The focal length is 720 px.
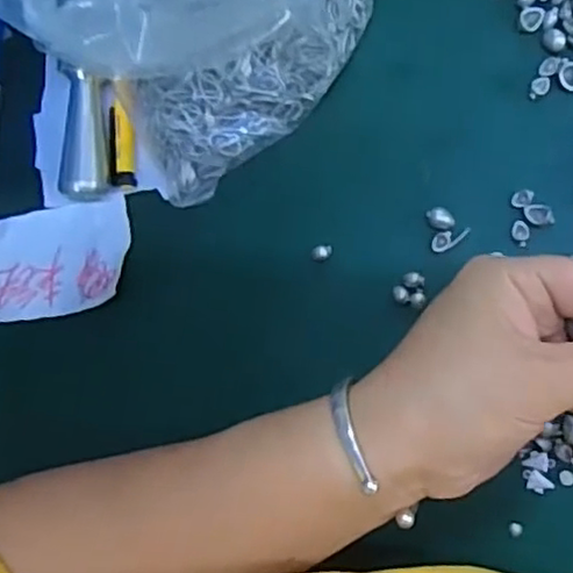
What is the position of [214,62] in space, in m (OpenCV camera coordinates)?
(-0.029, -0.101, 0.333)

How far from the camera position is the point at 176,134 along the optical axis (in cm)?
34.4

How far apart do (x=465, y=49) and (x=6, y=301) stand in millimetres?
252

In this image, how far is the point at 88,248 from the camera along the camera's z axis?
0.373 metres

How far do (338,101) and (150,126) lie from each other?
0.298ft

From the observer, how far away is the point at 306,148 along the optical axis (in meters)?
0.342

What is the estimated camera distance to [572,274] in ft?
0.780

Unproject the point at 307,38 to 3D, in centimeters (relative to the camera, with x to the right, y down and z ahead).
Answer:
(1.1, -11.3, 32.7)

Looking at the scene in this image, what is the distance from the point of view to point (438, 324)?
0.794 feet

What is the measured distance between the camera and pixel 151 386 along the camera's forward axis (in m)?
0.366

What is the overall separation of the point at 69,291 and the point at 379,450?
0.650 feet

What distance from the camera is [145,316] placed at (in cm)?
36.6

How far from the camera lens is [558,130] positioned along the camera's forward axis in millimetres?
303

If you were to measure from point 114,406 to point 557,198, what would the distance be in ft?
0.764

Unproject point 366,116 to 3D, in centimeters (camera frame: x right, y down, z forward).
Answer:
(3.9, -8.0, 33.2)

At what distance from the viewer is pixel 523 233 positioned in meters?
0.304

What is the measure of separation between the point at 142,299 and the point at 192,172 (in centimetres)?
6.5
